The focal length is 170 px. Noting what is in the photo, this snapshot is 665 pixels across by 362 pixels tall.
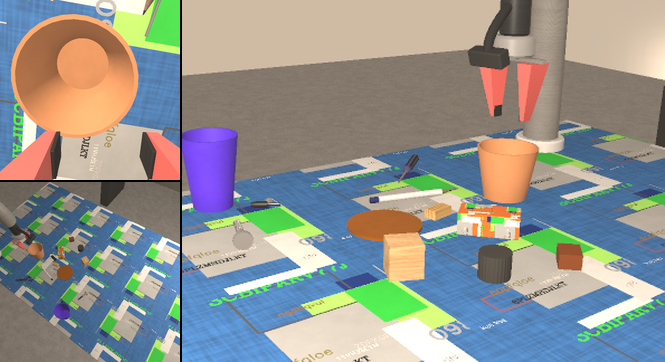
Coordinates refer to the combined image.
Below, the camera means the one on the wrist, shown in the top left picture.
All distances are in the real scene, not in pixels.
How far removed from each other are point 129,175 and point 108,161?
0.04m

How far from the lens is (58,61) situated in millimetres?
194

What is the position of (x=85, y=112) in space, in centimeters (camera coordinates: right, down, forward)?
(-0.4, 2.1, 16.2)

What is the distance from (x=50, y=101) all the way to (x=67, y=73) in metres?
0.05

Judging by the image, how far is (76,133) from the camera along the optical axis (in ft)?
0.46

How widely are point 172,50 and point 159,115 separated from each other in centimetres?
7.9

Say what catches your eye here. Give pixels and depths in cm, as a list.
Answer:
- cup [74,75]: 19.8 cm

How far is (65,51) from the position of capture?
0.19m

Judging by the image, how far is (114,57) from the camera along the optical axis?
159 mm

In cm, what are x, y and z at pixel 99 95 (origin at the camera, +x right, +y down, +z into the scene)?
(1.0, 0.5, 17.9)

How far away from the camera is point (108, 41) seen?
0.14m

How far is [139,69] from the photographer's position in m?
0.20

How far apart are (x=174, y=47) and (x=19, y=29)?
6.63 inches

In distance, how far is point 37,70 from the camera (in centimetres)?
15.4

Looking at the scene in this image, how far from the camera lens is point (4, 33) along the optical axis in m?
0.19
